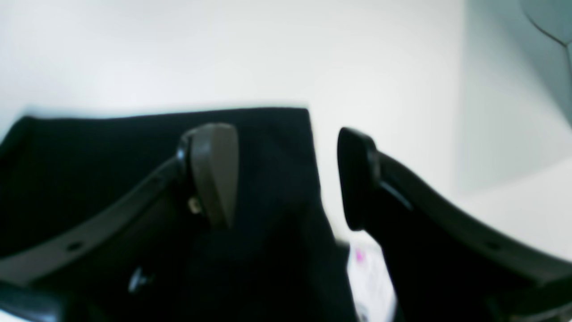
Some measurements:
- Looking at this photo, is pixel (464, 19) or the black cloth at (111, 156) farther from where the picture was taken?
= pixel (464, 19)
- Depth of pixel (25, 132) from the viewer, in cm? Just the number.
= 18.3
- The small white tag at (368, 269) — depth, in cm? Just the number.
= 18.0
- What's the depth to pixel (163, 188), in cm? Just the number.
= 7.5
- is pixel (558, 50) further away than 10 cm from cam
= yes
